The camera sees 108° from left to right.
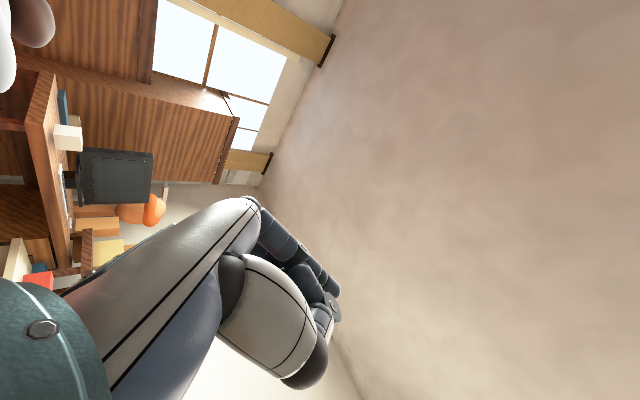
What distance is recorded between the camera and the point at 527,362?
4.934ft

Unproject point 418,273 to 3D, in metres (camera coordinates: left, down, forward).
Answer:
(-0.853, 0.637, 2.025)

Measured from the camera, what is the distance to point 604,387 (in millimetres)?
1270

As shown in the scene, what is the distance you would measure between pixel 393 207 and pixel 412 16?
5.492 feet

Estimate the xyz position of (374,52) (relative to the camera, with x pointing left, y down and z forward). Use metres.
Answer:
(-0.541, -1.463, 2.320)

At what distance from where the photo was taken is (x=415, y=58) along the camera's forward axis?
2015 millimetres

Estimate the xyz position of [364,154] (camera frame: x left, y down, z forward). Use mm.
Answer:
(-462, -473, 2430)

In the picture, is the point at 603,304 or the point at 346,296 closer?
the point at 603,304

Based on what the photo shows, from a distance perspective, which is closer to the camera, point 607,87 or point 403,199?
point 607,87

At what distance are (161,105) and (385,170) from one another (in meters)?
2.051

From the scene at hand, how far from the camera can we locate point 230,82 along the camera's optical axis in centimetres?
265.9

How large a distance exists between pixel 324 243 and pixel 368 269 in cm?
68.3

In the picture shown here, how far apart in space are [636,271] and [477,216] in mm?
730

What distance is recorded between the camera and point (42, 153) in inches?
47.95

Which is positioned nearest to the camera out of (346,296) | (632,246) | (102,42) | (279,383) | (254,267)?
(254,267)

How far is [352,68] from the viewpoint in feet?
8.300

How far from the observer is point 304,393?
7.439ft

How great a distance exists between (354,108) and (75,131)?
2.206 metres

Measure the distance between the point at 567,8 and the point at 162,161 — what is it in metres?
3.242

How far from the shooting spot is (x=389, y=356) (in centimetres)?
225.0

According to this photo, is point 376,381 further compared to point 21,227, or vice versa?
point 376,381

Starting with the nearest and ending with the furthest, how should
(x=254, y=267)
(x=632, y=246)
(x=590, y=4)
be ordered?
(x=254, y=267), (x=632, y=246), (x=590, y=4)

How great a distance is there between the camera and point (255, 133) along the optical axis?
331.6cm
